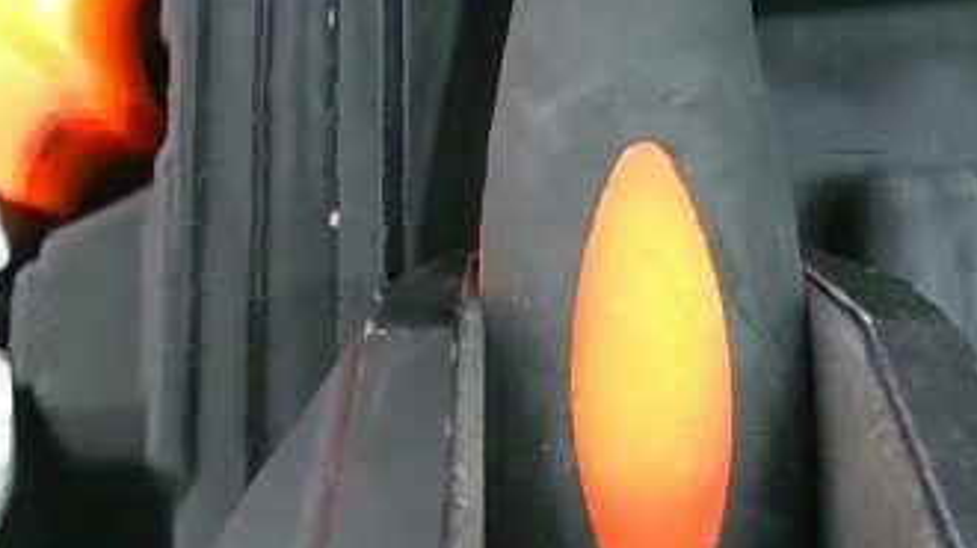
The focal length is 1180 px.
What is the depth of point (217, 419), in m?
0.101
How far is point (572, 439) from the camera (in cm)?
7.4
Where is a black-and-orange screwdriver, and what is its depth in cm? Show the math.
Position in the image: (640, 285)
Edges: (490, 180), (783, 174)
Apparent span = √((783 − 490)² + (180 − 174)²) = 293 px
Actual span ≈ 2.0 cm
Depth = focal length × actual span / apparent span = 1180 × 2.0 / 293 = 8.1 cm
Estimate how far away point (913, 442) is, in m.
0.065
